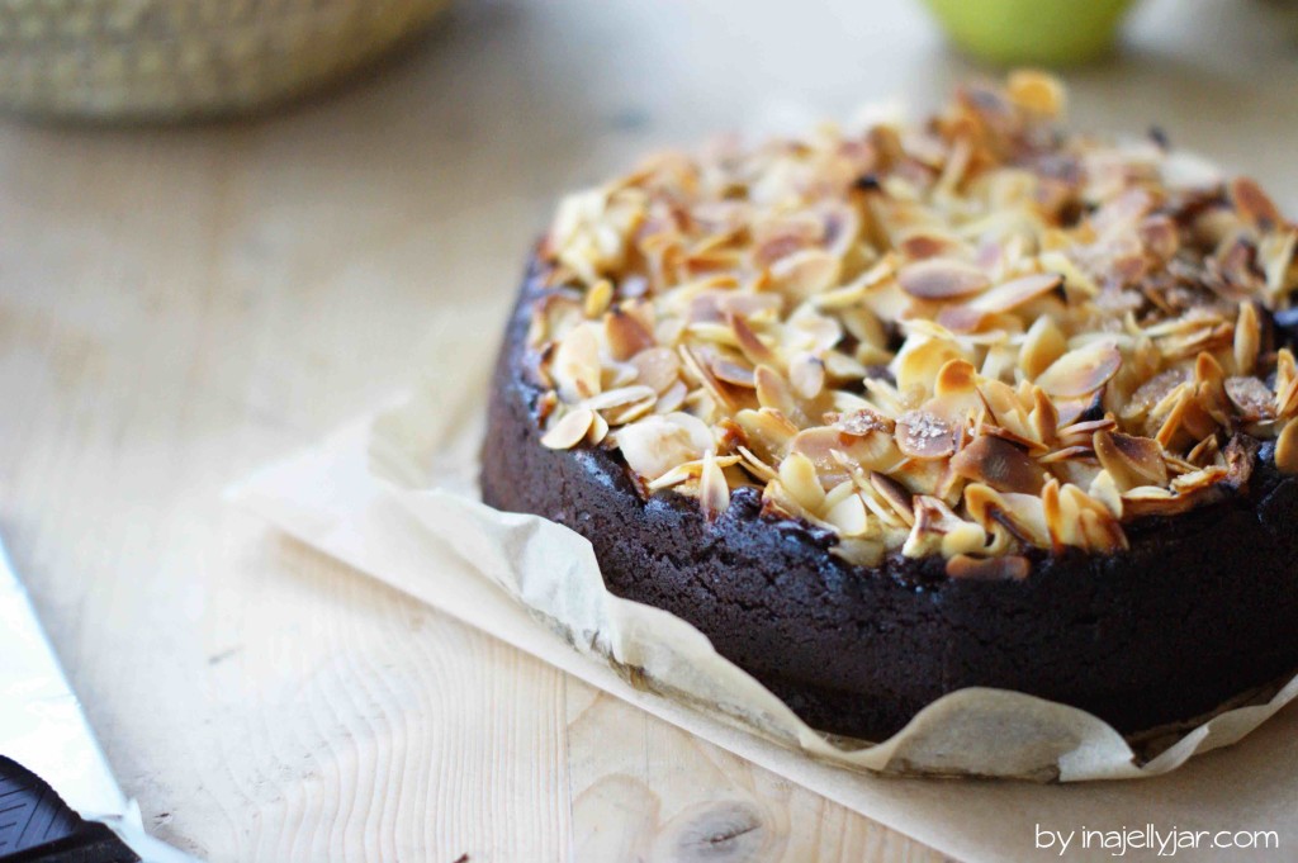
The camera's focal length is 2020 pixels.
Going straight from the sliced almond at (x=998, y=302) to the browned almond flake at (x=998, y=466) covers 1.8 inches.
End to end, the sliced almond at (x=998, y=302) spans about 0.9 inches.
